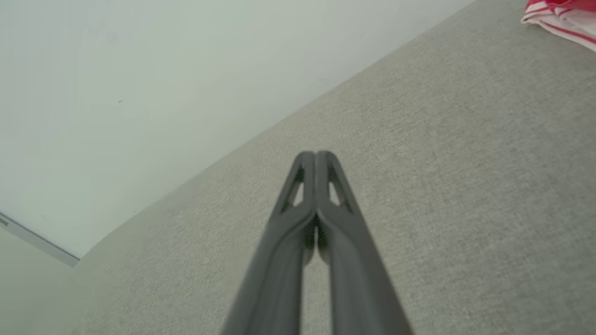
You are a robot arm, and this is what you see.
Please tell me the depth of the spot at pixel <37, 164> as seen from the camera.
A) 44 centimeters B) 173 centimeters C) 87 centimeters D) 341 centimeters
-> C)
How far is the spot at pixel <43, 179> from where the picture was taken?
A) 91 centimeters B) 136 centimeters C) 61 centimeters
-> A)
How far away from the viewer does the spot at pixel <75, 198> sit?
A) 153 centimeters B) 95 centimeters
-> B)
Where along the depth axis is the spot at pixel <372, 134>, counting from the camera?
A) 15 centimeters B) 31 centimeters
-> B)
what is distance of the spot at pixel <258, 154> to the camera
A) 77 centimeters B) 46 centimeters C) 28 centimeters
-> B)
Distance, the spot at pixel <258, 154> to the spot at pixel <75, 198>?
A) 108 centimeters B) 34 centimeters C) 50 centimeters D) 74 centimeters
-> D)
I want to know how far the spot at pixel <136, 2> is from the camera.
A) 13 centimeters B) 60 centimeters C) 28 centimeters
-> B)
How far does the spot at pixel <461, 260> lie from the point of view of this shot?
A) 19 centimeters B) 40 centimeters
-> A)
